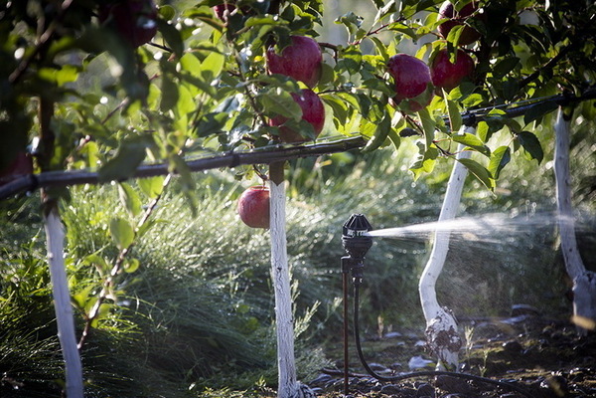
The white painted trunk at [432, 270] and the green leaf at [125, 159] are 0.71 meters apart.
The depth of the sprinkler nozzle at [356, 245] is 1.29 meters.
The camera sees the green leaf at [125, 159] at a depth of 0.96 meters.
